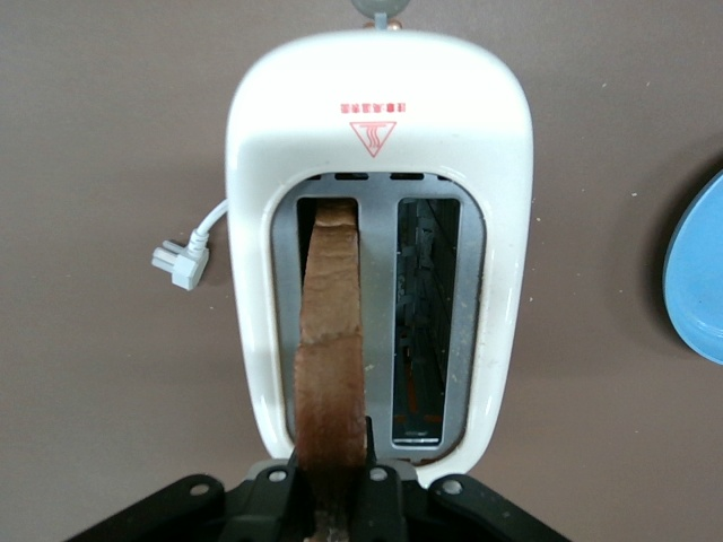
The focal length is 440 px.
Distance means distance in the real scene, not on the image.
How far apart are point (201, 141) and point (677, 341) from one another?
42.6 cm

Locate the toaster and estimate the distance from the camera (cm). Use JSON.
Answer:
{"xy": [379, 148], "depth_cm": 16.4}

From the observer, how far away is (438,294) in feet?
0.658

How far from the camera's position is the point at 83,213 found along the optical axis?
0.346 m

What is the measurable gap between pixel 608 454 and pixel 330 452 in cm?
41.4

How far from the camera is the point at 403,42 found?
0.521 ft

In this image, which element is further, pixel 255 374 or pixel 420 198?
pixel 255 374

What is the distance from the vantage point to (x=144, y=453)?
44.2 centimetres

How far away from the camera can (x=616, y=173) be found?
1.064 feet

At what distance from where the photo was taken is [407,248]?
19.7cm

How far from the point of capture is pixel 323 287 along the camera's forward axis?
153mm

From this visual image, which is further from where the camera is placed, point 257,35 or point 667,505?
point 667,505

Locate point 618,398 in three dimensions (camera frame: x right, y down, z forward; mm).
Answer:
(234, 113, 402)

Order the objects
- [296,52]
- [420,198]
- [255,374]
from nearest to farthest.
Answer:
[296,52], [420,198], [255,374]

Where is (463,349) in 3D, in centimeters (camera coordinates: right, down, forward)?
(4.5, 3.3, 20.0)

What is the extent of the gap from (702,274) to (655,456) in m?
0.197

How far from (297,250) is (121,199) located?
0.231 meters

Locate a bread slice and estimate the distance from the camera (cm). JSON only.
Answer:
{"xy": [330, 361], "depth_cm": 12.9}

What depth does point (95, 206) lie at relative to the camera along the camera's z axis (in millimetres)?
343
